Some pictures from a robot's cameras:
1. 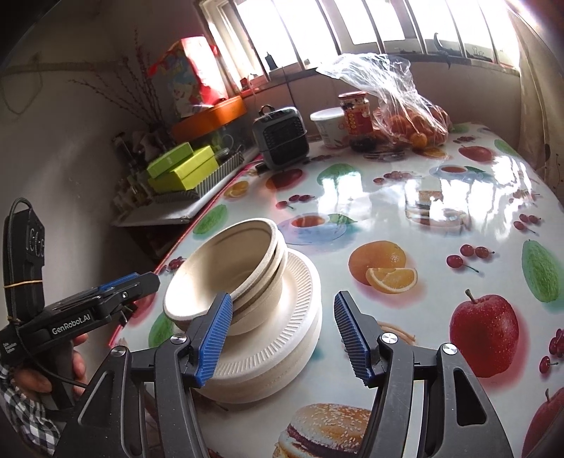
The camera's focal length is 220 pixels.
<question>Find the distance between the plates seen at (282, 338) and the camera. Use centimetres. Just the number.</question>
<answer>16.0</answer>
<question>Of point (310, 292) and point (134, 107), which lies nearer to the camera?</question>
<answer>point (310, 292)</answer>
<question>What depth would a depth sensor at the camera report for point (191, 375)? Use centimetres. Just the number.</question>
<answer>6.1</answer>
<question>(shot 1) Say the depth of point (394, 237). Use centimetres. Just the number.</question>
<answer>23.2</answer>
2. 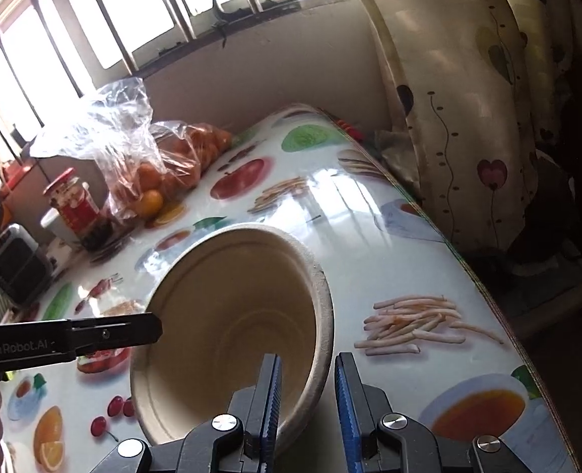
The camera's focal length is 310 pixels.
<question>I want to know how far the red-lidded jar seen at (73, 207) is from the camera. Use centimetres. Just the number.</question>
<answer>39.6</answer>
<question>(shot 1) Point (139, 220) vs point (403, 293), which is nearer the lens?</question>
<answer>point (403, 293)</answer>
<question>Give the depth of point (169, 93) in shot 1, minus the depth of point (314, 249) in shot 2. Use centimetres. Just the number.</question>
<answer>45.6</answer>
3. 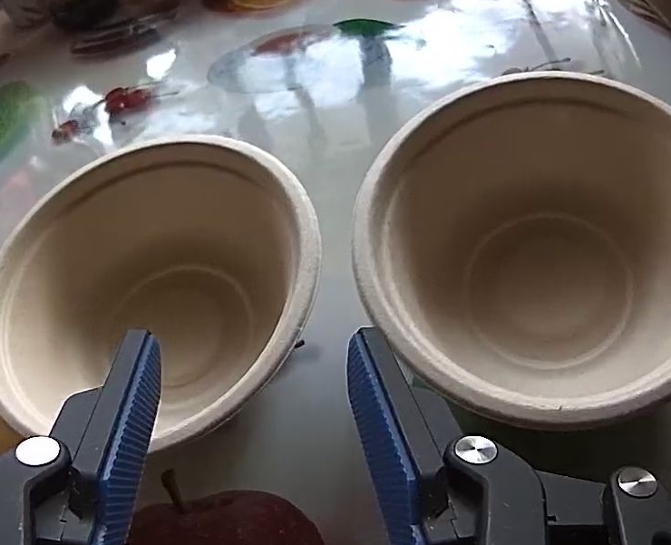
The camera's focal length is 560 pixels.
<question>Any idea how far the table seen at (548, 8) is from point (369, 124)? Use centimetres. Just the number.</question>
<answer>13.7</answer>
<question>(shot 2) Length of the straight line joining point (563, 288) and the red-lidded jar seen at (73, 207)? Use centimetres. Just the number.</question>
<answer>87.0</answer>
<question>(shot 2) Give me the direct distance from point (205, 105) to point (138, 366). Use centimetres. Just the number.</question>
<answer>55.3</answer>
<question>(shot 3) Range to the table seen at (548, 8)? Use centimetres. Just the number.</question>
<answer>28.6</answer>
